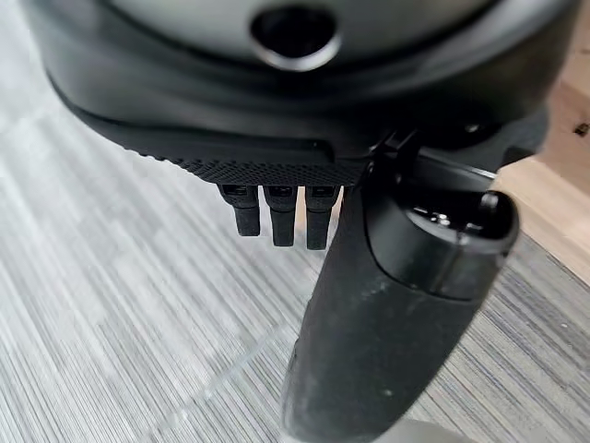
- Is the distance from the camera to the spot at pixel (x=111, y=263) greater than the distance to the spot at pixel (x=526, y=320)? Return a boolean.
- True
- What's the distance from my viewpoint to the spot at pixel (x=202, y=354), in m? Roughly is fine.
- About 0.56 m
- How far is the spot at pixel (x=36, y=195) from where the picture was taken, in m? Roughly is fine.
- About 0.71 m
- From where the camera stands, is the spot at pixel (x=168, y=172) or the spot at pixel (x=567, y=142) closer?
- The spot at pixel (x=567, y=142)
